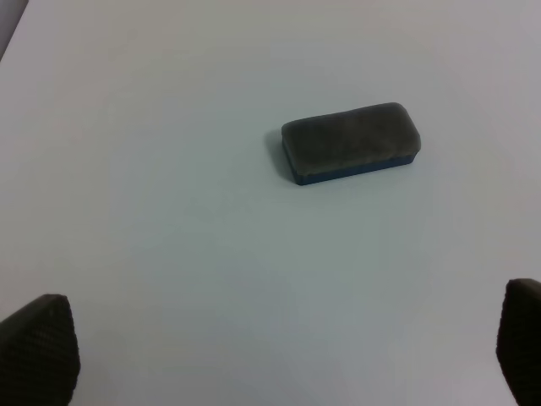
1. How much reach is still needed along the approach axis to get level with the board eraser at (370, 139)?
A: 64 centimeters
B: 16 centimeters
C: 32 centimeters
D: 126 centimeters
C
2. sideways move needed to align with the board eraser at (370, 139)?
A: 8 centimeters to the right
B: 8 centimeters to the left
A
